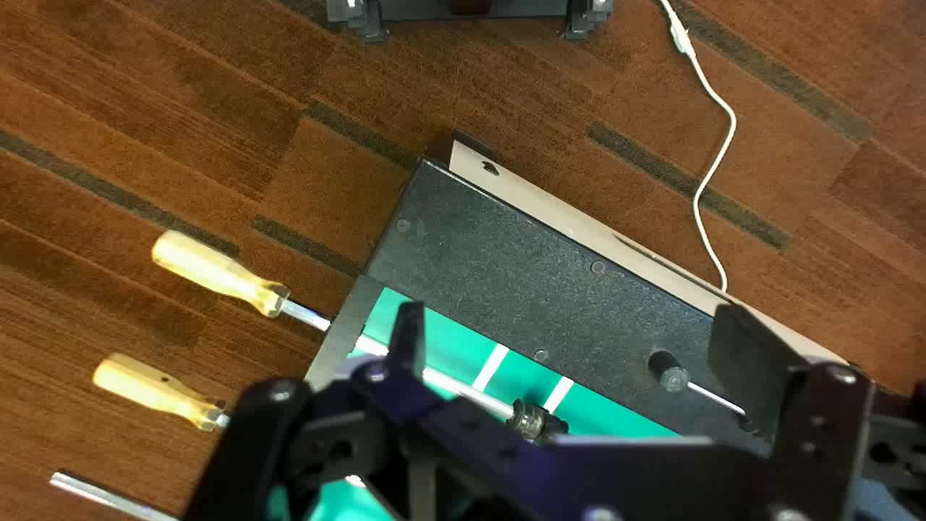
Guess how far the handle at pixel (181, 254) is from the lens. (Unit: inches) The depth is 20 inches.
